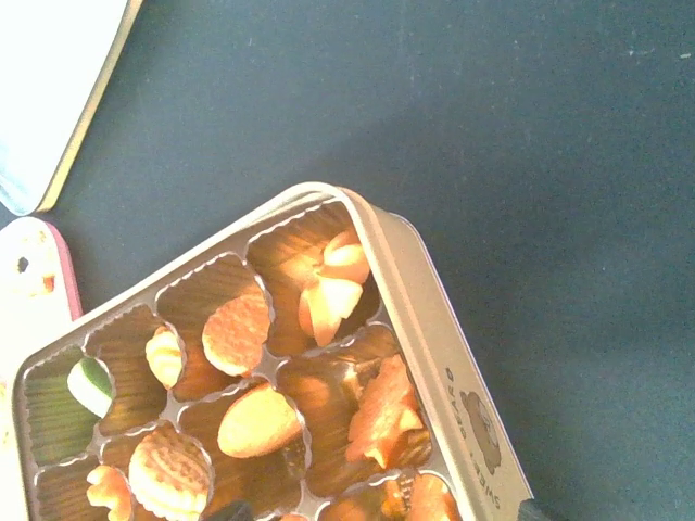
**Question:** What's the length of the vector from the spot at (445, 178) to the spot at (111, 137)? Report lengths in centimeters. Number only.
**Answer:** 20.1

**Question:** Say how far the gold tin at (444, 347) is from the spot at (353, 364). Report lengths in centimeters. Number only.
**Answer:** 4.0

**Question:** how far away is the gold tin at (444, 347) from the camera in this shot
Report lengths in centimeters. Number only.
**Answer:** 14.5

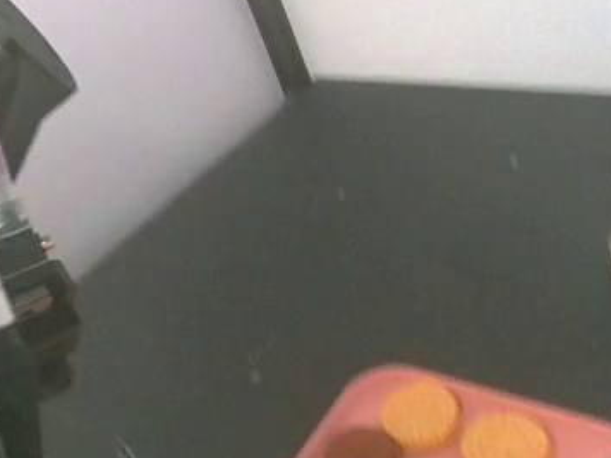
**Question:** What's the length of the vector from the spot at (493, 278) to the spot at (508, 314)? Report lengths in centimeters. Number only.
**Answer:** 4.0

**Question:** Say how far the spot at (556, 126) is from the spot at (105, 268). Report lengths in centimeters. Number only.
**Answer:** 45.0

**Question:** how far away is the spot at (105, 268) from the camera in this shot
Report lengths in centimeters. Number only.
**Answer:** 76.2

